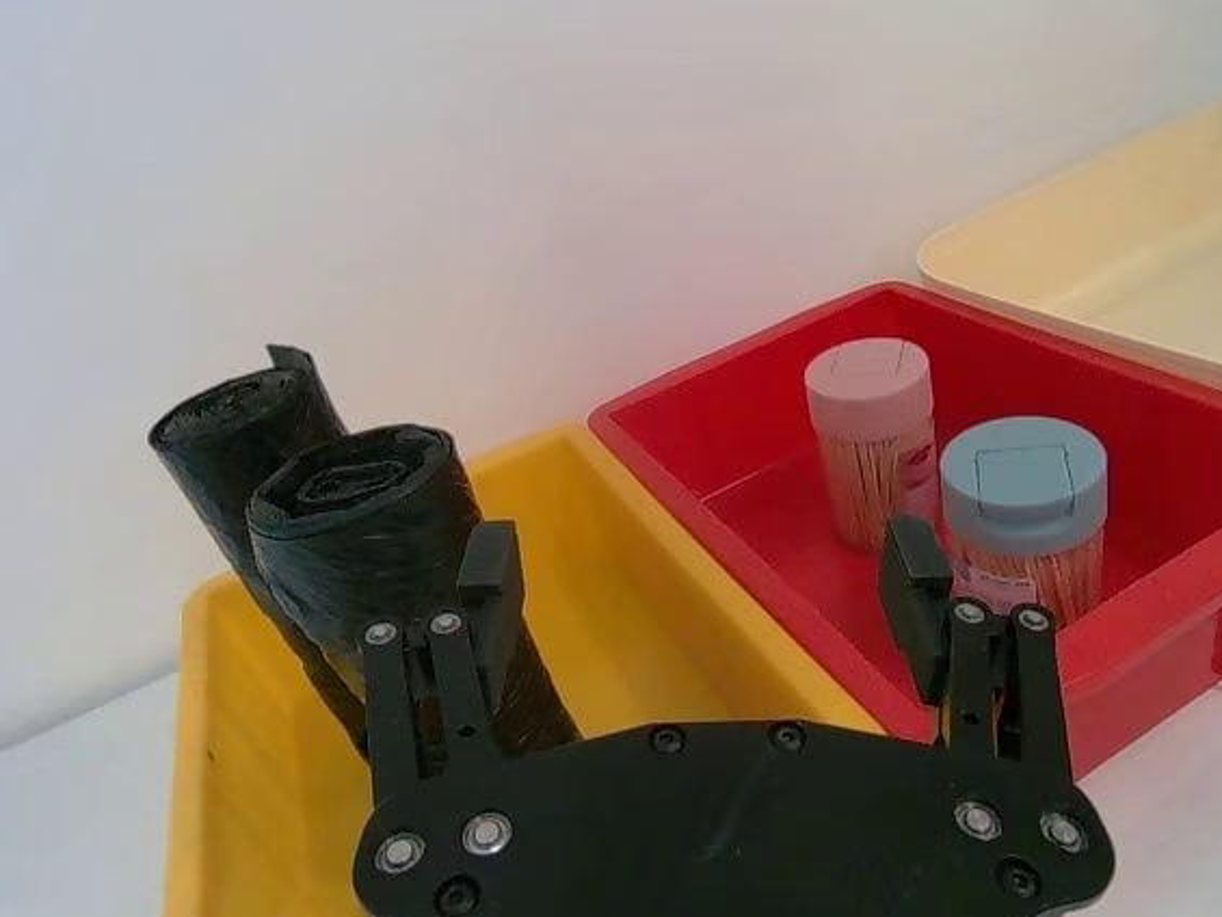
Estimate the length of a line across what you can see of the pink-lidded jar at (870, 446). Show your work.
Actual size ≈ 5.0 cm
Endpoints: (821, 456), (936, 433)
Size in the image = √((936 - 821)² + (456 - 433)²) = 117 px
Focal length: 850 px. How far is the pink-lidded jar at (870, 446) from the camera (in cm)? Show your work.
Depth = focal length · actual size / size in the image = 850 · 5.0 / 117 = 36.3 cm
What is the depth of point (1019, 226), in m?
0.56
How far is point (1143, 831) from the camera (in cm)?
26.5
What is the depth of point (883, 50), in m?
0.49
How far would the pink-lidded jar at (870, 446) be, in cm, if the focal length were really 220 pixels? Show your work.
Depth = focal length · actual size / size in the image = 220 · 5.0 / 117 = 9.4 cm
